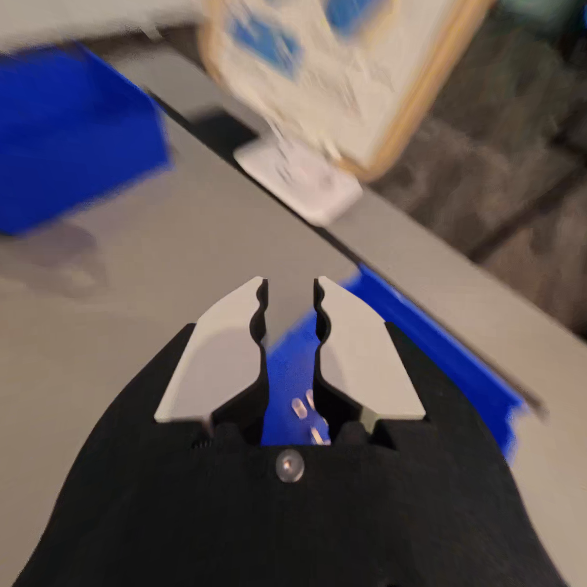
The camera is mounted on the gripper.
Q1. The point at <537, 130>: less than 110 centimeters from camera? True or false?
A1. false

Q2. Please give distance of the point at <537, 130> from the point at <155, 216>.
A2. ~365 centimeters

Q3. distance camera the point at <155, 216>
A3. ~41 centimeters

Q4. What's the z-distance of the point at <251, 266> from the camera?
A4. ~40 centimeters

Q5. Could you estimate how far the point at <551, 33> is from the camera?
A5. ~404 centimeters

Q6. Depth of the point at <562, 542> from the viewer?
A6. ~28 centimeters

